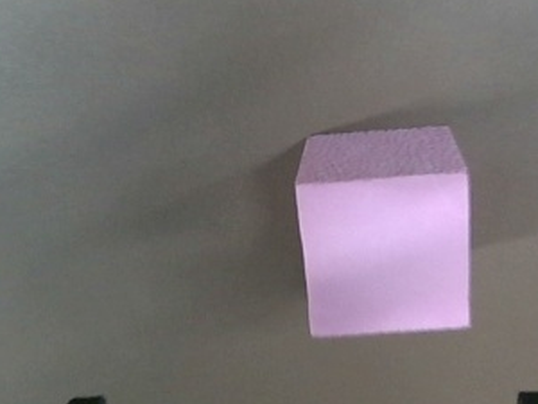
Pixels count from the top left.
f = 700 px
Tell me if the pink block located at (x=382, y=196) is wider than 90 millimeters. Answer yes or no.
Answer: no
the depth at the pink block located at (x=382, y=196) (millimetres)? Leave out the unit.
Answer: 235
